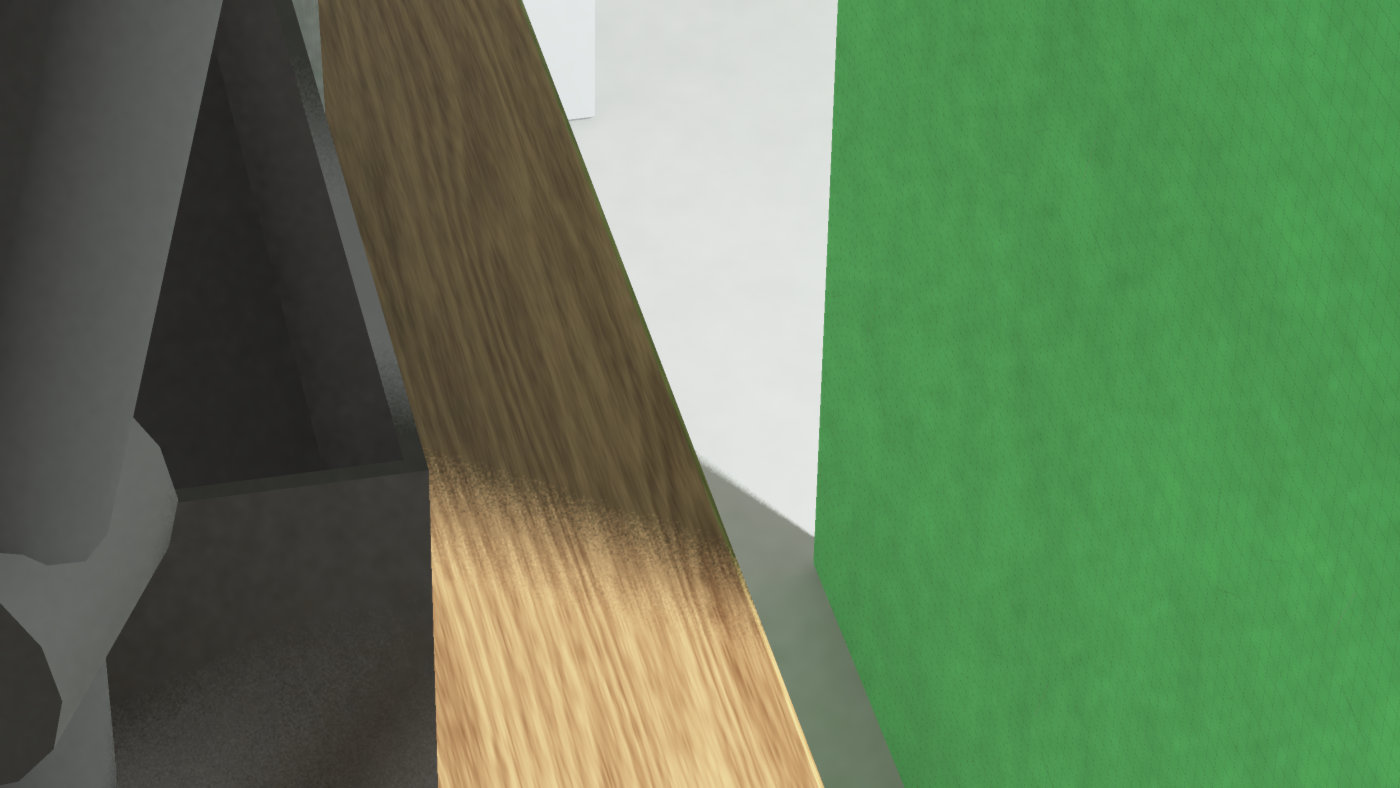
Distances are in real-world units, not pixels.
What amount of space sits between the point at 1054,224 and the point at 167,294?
714 millimetres

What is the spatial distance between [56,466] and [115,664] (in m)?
0.158

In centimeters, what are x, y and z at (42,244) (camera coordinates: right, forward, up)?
(-12.5, 78.0, 2.8)

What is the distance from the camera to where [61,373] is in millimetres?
803

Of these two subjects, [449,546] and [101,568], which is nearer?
[101,568]

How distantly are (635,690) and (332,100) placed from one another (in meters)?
0.298

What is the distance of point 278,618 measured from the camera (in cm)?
97.3

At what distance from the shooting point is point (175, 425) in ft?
3.804

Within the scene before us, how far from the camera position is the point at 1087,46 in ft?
5.792

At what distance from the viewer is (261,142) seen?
1.204m

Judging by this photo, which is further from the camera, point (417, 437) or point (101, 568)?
point (417, 437)

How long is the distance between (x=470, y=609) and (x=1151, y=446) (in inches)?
27.37

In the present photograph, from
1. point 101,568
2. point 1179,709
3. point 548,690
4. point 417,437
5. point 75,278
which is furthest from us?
point 1179,709

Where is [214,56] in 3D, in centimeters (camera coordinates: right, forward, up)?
(-15.5, 131.4, 10.8)

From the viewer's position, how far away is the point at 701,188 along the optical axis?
273.7 centimetres

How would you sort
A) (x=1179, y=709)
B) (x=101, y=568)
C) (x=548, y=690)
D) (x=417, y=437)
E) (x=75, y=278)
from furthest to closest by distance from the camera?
(x=1179, y=709), (x=548, y=690), (x=417, y=437), (x=101, y=568), (x=75, y=278)

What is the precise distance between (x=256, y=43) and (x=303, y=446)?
120mm

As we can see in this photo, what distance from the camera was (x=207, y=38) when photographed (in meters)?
0.769

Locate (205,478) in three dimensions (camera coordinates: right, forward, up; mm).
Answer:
(-137, 1141, -23)

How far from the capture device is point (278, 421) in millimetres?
1162

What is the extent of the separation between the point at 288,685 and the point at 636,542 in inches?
6.50

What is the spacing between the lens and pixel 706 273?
266.0cm

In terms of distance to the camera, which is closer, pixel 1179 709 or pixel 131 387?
pixel 131 387
